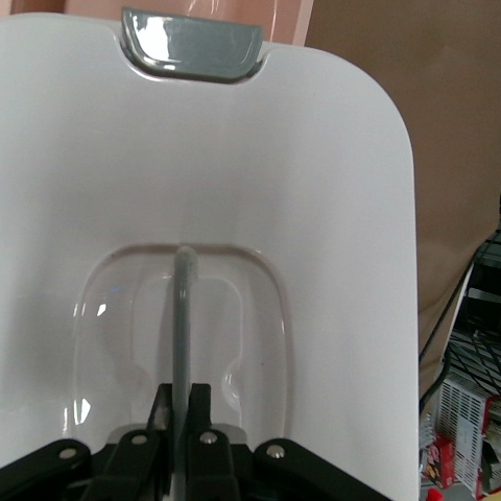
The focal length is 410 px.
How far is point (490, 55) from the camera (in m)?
0.59
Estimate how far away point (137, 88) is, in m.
0.17
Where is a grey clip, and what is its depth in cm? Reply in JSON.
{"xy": [192, 47], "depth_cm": 16.9}
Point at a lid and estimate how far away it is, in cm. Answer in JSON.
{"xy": [28, 209], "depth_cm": 17.0}
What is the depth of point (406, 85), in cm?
54.6
